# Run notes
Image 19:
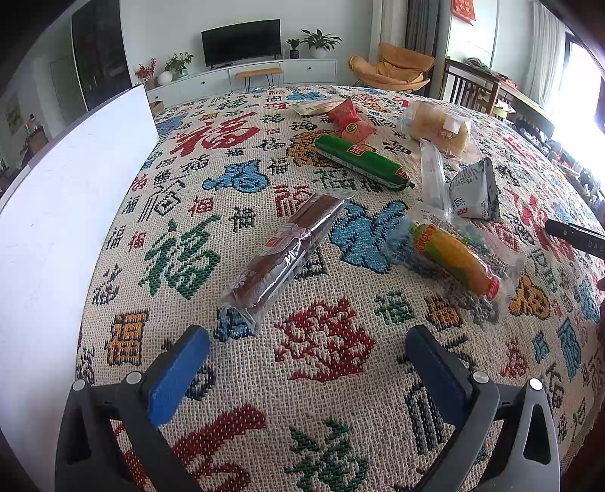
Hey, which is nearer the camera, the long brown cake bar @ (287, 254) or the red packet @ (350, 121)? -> the long brown cake bar
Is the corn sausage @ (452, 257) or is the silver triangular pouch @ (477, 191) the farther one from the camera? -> the silver triangular pouch
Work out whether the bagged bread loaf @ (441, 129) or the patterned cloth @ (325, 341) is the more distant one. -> the bagged bread loaf
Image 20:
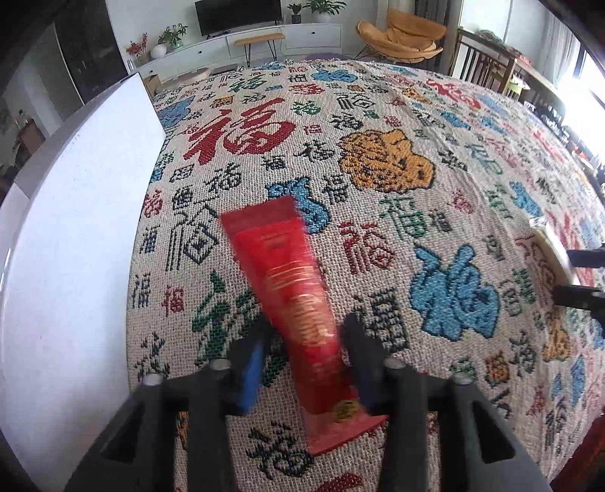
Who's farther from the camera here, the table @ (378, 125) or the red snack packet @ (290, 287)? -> the table
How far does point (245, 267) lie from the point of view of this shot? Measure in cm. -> 10.0 centimetres
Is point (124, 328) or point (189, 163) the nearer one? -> point (124, 328)
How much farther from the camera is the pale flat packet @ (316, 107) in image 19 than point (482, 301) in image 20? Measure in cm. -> 14.6 centimetres
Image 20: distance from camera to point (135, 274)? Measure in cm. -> 13.9 centimetres
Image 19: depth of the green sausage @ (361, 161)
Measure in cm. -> 17.2 centimetres
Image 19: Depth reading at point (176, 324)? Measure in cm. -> 11.0 centimetres
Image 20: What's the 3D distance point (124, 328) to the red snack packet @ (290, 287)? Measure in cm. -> 12.5 centimetres
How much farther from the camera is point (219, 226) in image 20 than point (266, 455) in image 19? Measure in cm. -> 8.0 centimetres
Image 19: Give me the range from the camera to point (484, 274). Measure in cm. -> 10.7 centimetres
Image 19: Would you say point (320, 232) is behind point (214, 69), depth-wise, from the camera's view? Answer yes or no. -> no
